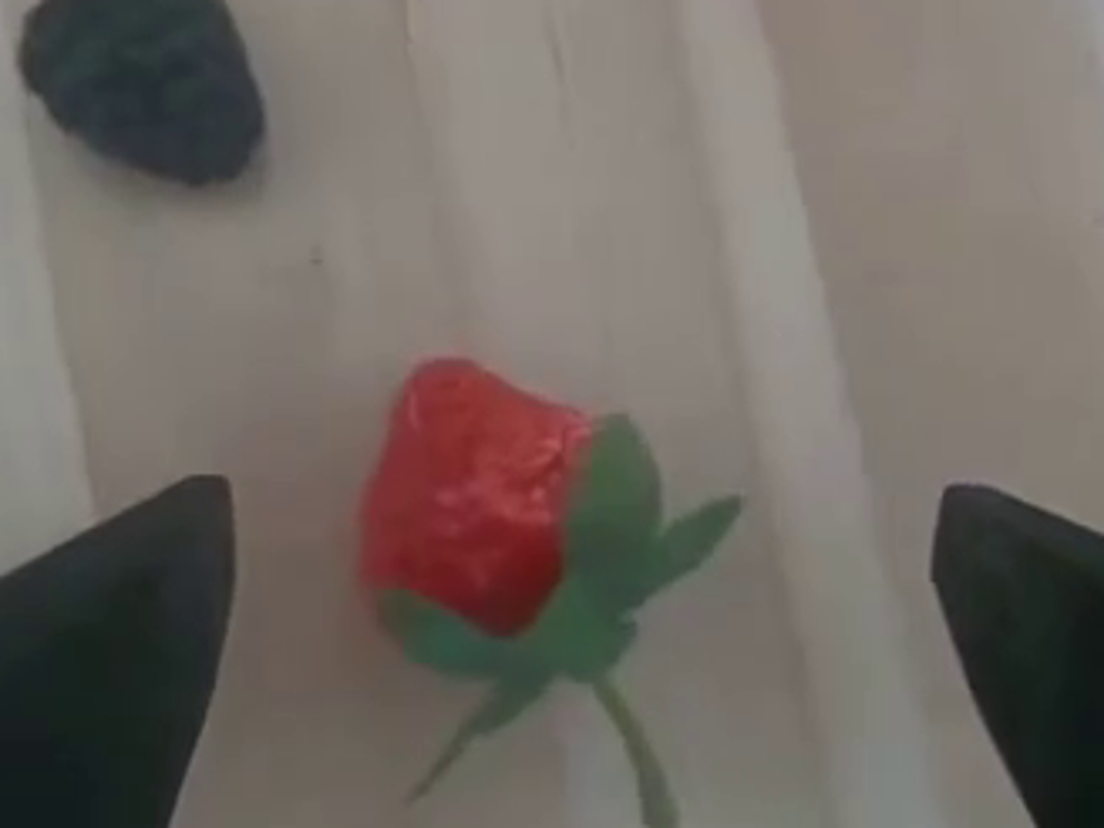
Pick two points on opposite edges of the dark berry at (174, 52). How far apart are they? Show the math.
True size ~ 2.3 cm
Opposite edges: (84, 142), (225, 2)
Size in pixels = sqrt((225 - 84)**2 + (142 - 2)**2) = 199 px
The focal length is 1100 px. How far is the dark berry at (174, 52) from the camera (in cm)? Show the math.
Depth = focal length * true size / size in pixels = 1100 * 2.3 / 199 = 12.7 cm
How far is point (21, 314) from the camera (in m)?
0.132
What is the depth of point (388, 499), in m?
0.121
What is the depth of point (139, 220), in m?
0.134
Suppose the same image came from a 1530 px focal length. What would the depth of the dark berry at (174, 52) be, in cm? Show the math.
Depth = focal length * true size / size in pixels = 1530 * 2.3 / 199 = 17.7 cm
